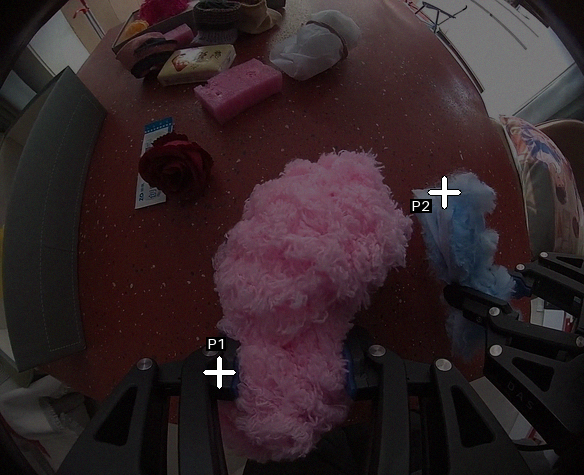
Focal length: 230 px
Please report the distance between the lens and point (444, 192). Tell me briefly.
Its depth is about 10.3 centimeters.

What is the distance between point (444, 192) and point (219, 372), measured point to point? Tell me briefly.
That's roughly 13.9 centimeters.

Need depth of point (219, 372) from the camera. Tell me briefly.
6.8 centimeters.

